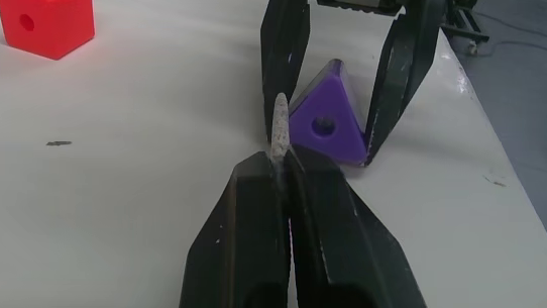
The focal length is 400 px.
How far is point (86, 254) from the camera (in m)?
0.104
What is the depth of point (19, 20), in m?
0.174
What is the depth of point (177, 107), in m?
0.162
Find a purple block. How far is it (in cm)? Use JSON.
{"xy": [325, 125], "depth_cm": 14.0}
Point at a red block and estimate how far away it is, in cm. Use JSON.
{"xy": [44, 6], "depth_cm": 16.6}
